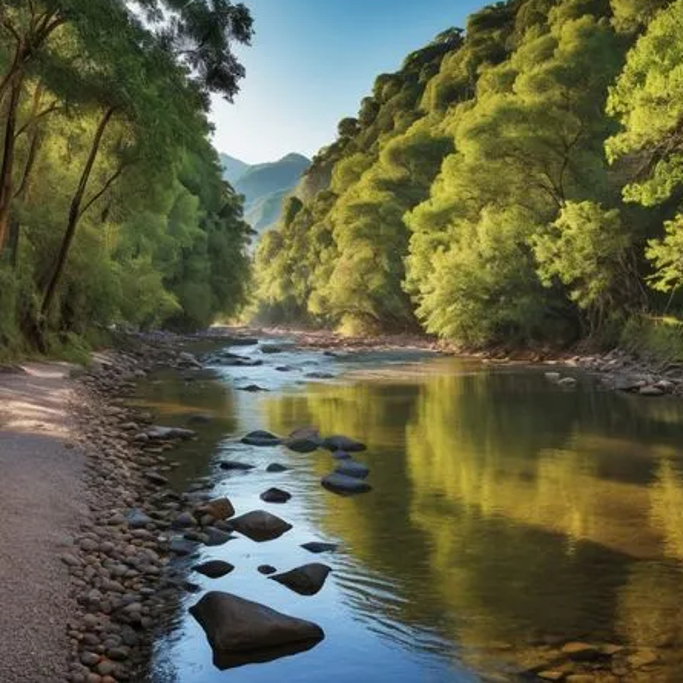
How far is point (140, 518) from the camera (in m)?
9.227
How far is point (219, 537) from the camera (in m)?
9.023
